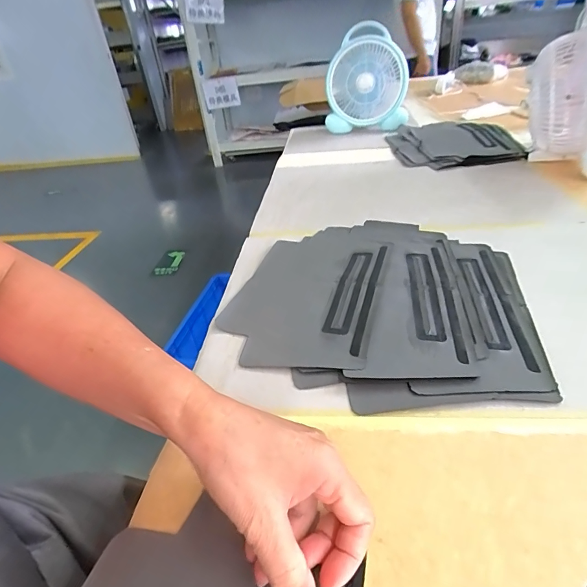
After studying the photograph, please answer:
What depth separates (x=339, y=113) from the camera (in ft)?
3.46

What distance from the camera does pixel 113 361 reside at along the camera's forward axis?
253 millimetres

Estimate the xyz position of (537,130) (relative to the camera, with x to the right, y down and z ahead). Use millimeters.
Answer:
(445, -297, 703)

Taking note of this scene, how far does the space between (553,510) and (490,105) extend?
1089 mm

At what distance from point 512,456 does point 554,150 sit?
657 mm

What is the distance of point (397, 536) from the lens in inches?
9.64

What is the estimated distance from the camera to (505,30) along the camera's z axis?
87.11 inches

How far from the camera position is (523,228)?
1.815 feet

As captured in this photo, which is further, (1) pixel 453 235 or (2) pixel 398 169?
(2) pixel 398 169

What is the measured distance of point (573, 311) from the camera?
0.53 m

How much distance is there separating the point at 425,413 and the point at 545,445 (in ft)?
0.28

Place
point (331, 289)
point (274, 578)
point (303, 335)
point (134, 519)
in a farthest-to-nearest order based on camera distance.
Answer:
point (331, 289), point (303, 335), point (134, 519), point (274, 578)

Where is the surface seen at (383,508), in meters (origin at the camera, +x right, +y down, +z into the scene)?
(0.061, 0.145, 0.259)

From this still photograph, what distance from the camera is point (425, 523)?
0.25m

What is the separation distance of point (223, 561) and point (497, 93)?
1.56 m

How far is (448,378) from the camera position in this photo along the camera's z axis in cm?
33.9

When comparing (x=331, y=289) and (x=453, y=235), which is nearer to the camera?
(x=331, y=289)

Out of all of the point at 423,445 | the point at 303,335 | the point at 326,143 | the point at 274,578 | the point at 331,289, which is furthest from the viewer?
the point at 326,143

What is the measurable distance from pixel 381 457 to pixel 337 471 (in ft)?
0.27

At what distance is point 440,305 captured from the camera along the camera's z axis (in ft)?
1.36

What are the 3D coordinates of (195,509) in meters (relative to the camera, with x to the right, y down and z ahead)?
(-0.068, 0.150, 0.267)

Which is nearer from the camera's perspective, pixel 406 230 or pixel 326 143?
pixel 406 230

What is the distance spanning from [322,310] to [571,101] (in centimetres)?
55.8
